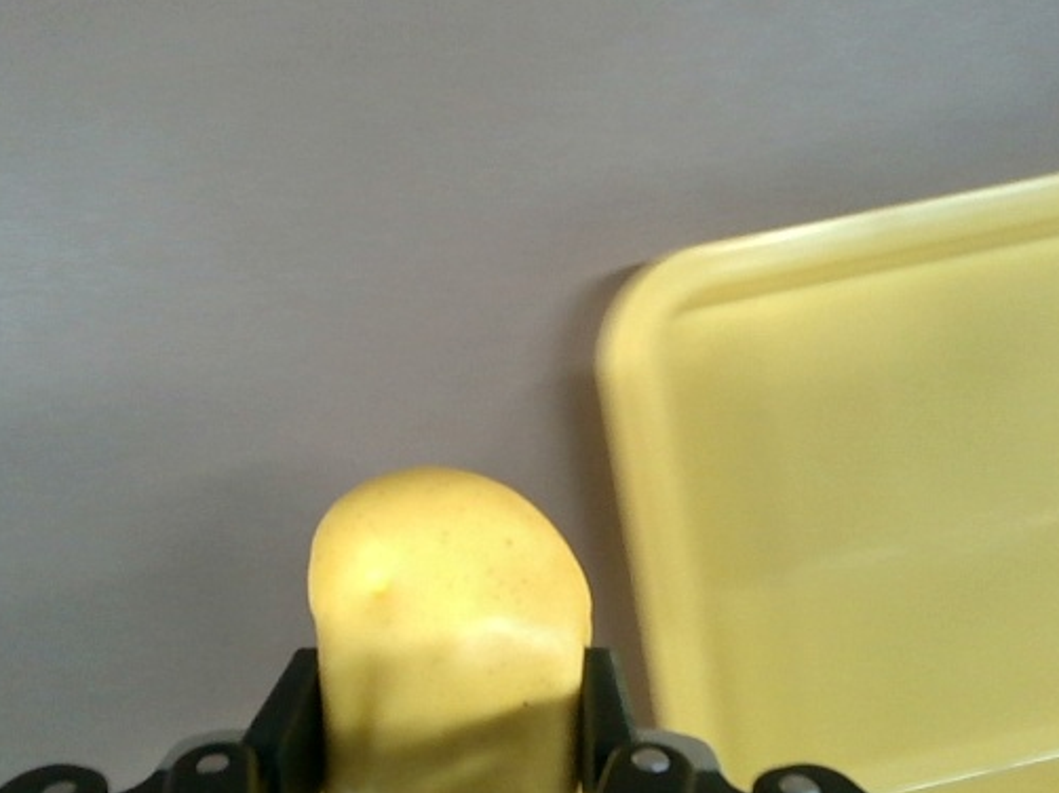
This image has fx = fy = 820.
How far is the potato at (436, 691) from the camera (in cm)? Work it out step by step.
Actual size ≈ 4.5 cm
Edge pixels: (321, 691), (579, 691)
Size in pixels = 579 - 321 = 258 px
Distance from the camera = focal length · actual size / size in pixels = 820 · 4.5 / 258 = 14.3 cm
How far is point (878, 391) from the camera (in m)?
0.30
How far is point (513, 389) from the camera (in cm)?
29.5
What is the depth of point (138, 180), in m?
0.27
